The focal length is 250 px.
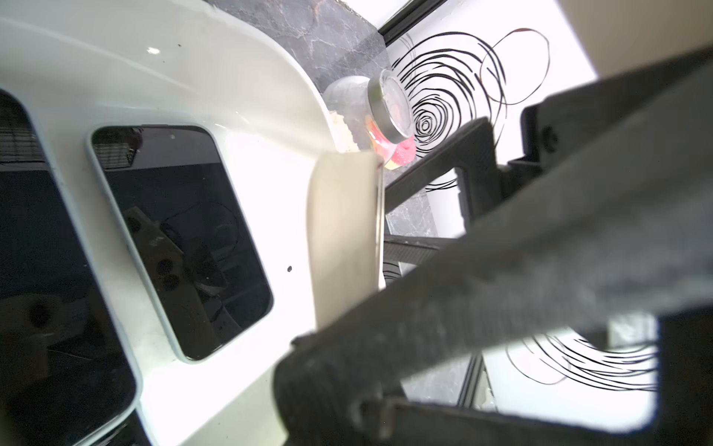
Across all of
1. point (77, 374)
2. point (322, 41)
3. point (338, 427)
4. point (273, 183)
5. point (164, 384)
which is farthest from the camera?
point (322, 41)

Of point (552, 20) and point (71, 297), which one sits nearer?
point (71, 297)

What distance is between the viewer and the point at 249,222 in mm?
210

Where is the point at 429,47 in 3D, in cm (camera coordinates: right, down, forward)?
(16.5, -36.8, 54.8)

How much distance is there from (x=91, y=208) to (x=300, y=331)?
0.169 meters

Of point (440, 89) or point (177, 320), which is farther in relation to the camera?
point (440, 89)

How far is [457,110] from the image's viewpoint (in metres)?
0.545

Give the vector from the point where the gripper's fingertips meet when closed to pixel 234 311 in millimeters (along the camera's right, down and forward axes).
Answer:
(-89, 9, 89)

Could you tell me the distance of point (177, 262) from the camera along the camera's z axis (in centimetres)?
16.2

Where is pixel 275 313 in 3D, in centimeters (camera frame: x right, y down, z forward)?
(-6.7, 7.1, 21.5)

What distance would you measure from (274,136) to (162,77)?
0.085 meters

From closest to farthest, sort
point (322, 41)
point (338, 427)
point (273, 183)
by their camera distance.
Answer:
point (338, 427) → point (273, 183) → point (322, 41)

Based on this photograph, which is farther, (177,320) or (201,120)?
(201,120)

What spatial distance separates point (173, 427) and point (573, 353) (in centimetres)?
68.4

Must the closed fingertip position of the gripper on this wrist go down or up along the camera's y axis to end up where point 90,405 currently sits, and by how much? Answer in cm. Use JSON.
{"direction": "down", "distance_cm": 2.2}

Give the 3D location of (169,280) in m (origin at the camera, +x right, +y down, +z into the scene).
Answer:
(-0.116, 0.033, 0.157)

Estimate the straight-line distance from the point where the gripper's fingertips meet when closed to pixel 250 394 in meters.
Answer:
0.139

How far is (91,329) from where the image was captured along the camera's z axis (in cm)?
11.2

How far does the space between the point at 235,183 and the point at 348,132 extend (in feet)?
0.428

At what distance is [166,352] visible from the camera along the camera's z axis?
15.2 cm

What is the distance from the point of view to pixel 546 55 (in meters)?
0.447

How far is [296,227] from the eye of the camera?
9.78 inches

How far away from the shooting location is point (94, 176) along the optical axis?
0.462 ft

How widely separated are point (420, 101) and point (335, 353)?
0.628 metres

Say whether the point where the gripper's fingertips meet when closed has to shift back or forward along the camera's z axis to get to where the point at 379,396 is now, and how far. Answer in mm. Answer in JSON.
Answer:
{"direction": "back", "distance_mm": 41}

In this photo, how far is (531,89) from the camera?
46.7cm

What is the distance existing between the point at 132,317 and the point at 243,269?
0.225ft
